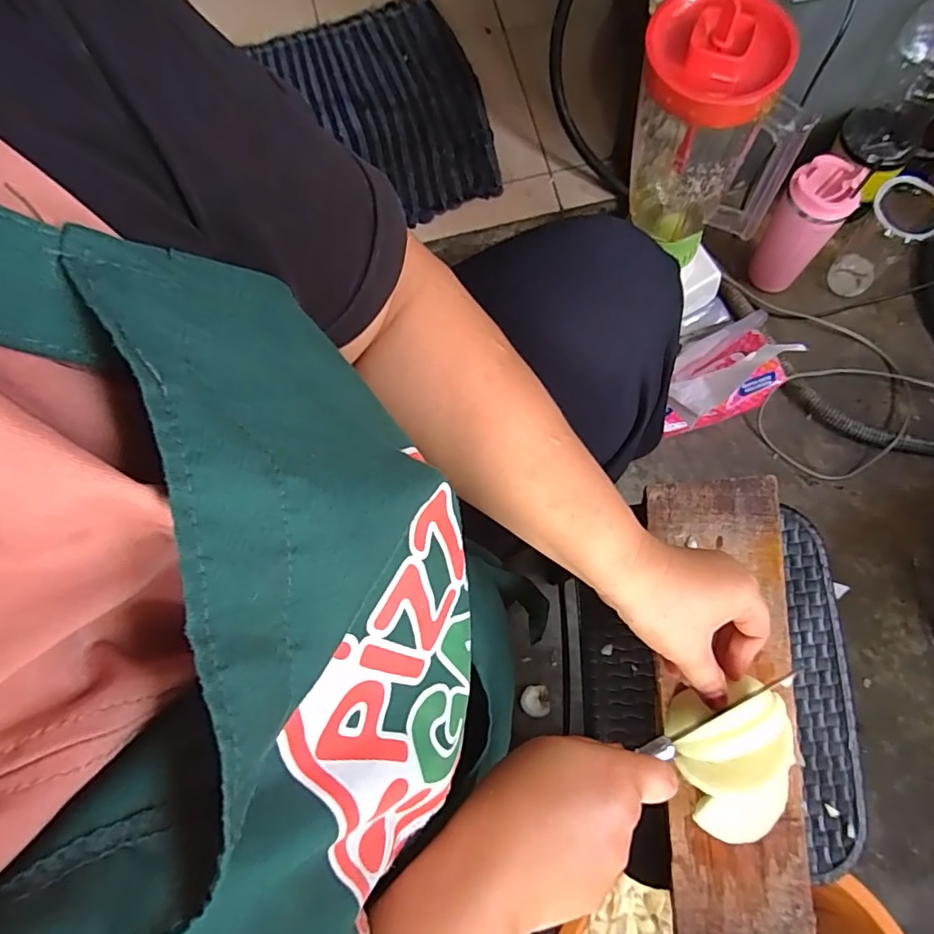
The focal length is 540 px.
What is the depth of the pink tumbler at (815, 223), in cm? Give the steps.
Edge pixels: (841, 157), (769, 293)
Actual size ≈ 21.1 cm
Size in pixels = √((841 - 769)² + (293 - 157)²) = 154 px
Distance = focal length · actual size / size in pixels = 540 · 21.1 / 154 = 74.0 cm
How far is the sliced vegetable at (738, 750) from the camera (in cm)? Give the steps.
Edge pixels: (743, 679), (742, 845)
Actual size ≈ 10.9 cm
Size in pixels = √((743 - 742)² + (845 - 679)²) = 166 px
Distance = focal length · actual size / size in pixels = 540 · 10.9 / 166 = 35.5 cm
